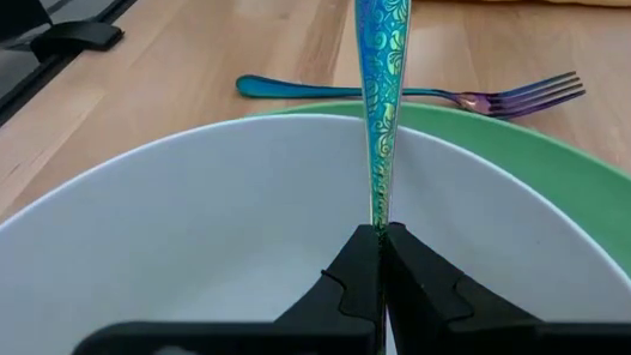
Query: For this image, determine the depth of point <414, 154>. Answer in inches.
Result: 4.6 inches
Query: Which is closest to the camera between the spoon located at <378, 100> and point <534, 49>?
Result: The spoon located at <378, 100>
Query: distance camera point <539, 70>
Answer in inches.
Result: 9.8 inches
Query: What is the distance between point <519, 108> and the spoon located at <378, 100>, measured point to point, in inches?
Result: 6.0 inches
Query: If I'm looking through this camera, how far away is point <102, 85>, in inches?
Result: 10.1 inches
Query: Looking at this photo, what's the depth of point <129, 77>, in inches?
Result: 10.3 inches
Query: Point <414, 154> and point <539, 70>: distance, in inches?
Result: 7.5 inches
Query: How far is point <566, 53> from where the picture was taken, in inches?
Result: 10.3 inches
